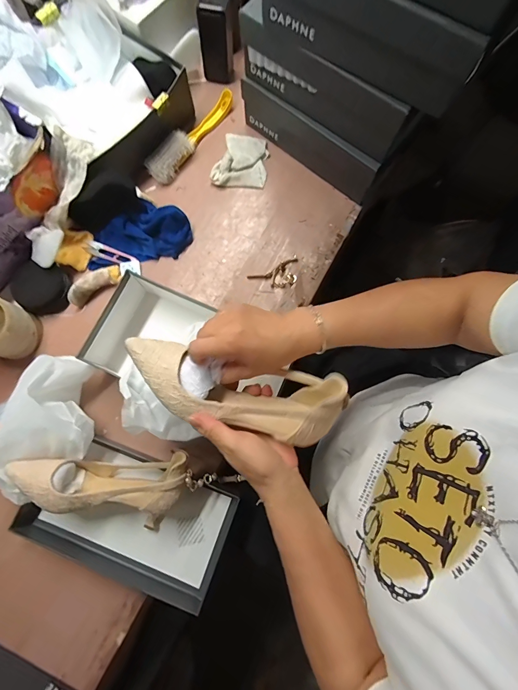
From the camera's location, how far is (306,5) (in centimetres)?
41.6

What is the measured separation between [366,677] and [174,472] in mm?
287

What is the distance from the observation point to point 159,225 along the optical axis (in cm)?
58.9

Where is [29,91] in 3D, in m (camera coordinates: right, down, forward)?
(-0.368, -0.407, 0.531)

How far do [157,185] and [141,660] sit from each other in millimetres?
1284

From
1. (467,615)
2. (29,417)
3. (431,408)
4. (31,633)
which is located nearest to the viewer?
(467,615)

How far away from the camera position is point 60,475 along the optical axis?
0.468 m

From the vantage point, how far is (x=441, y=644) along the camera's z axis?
0.198 m

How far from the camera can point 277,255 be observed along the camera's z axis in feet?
2.018

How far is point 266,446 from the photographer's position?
0.344 metres

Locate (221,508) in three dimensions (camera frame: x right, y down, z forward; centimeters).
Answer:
(-5.8, 25.6, 51.8)

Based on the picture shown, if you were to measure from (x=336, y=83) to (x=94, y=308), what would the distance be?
52.9 cm

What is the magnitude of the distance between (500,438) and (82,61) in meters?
0.835

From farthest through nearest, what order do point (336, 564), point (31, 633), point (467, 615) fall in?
1. point (31, 633)
2. point (336, 564)
3. point (467, 615)

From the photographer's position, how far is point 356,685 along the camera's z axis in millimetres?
285

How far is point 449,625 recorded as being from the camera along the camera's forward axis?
200mm

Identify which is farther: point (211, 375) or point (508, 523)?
point (211, 375)

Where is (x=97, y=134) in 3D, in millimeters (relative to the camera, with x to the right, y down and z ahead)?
(-301, -392, 616)

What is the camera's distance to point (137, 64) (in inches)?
24.69

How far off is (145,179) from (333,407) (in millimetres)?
570

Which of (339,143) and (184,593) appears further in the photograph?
(339,143)

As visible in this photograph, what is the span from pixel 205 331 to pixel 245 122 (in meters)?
0.533

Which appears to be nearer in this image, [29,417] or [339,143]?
[29,417]
